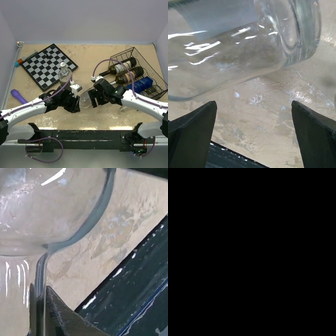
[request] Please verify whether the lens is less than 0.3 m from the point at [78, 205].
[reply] yes
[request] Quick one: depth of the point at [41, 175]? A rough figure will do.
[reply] approx. 0.13 m
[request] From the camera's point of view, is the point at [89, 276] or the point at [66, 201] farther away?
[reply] the point at [89, 276]
